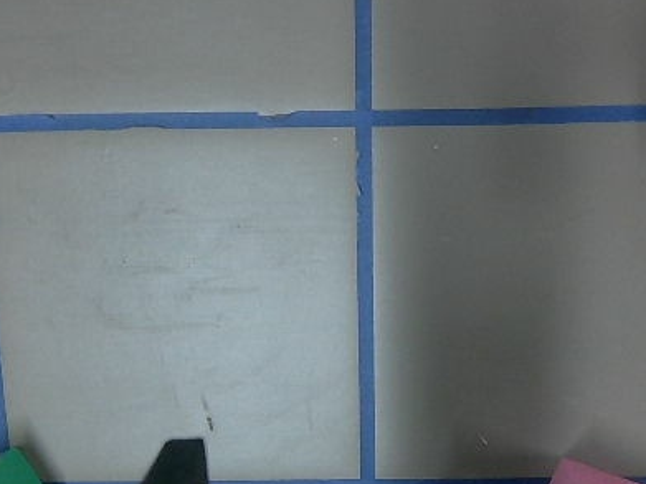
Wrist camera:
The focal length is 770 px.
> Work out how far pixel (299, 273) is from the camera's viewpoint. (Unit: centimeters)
47.5 centimeters
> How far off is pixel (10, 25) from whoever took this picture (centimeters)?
46.7 centimeters
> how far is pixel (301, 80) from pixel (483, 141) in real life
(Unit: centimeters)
11.2 centimeters
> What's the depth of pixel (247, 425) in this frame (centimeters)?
49.4 centimeters
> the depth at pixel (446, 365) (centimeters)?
47.6 centimeters
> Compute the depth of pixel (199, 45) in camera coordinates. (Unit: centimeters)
45.8 centimeters
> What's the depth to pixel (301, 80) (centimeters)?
45.6 centimeters
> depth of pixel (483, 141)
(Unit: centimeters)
45.2 centimeters
